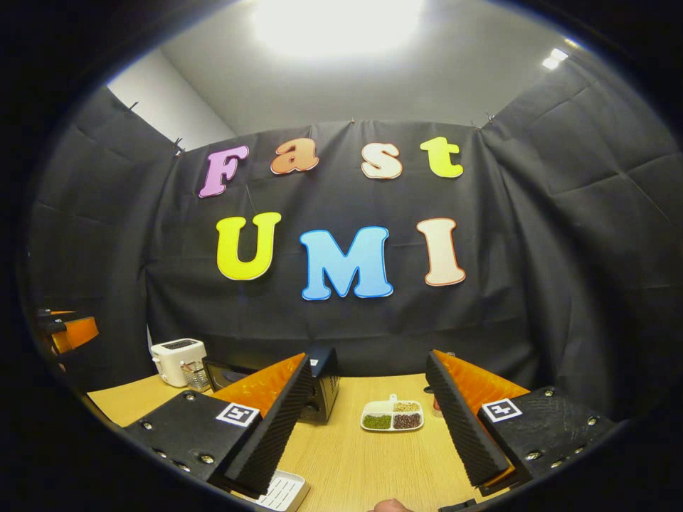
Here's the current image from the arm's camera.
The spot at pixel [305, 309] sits 82.4 cm from the camera.
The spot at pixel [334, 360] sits 60.2 cm from the camera.
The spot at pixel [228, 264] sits 90.1 cm from the camera.
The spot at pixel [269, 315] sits 84.6 cm from the camera.
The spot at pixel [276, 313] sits 84.3 cm from the camera.
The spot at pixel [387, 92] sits 161.0 cm from the camera.
